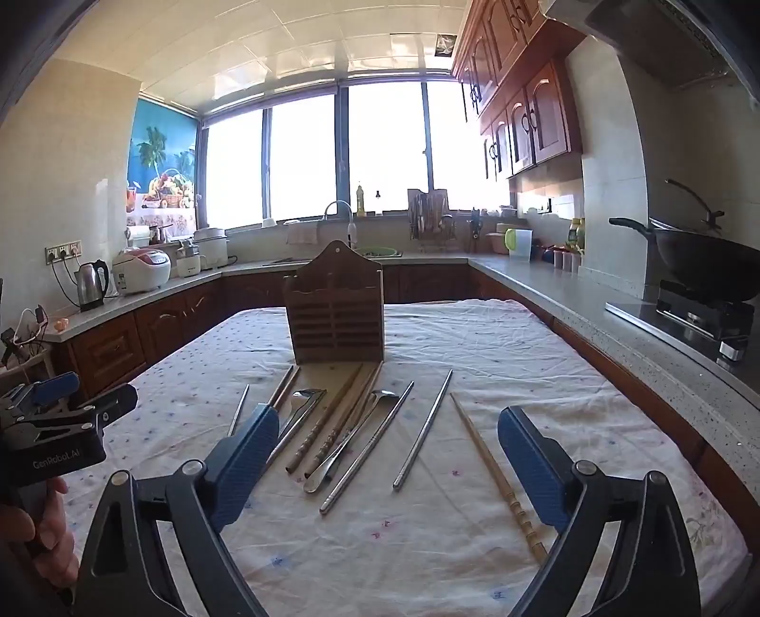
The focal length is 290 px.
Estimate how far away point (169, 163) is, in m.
1.574
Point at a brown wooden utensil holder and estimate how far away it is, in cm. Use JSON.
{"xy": [333, 296], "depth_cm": 41.7}
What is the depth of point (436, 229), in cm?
173.5
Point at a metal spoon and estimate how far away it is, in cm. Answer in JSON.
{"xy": [326, 470], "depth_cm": 23.1}
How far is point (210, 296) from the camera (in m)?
1.451
